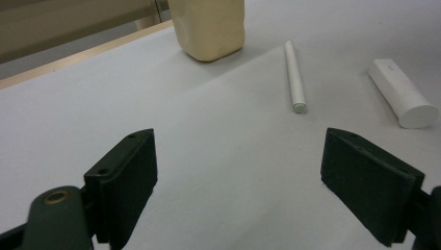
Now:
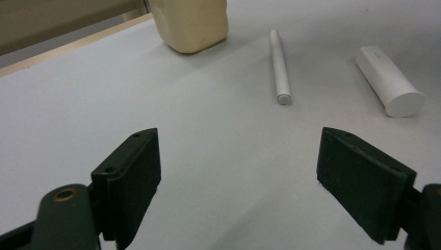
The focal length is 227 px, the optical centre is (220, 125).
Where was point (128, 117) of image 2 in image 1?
[149, 120]
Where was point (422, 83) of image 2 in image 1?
[436, 96]
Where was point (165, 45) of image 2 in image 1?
[184, 53]
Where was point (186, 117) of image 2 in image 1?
[205, 122]
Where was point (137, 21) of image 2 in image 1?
[155, 29]
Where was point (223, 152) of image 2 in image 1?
[241, 156]
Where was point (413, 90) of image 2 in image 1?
[426, 103]
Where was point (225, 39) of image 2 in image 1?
[241, 48]
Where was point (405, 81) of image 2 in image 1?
[418, 94]
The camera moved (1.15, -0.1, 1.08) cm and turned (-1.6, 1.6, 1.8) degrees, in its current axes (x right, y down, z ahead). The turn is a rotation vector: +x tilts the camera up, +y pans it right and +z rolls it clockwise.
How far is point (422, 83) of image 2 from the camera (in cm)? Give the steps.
In image 1: (436, 96)
Lens distortion: small
With the camera's turn undone = (436, 96) rotated by (1.6, -1.6, -1.8) degrees = (424, 84)
Parallax in x = 424 - 422 = 2 px, too small to triangulate
Depth by eye ≈ 22.3 cm
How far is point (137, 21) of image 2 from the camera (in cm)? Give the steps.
In image 1: (155, 29)
Lens distortion: small
With the camera's turn undone = (155, 29) rotated by (1.6, -1.6, -1.8) degrees = (144, 23)
Parallax in x = 144 - 137 = 7 px, too small to triangulate
Depth by eye ≈ 47.1 cm
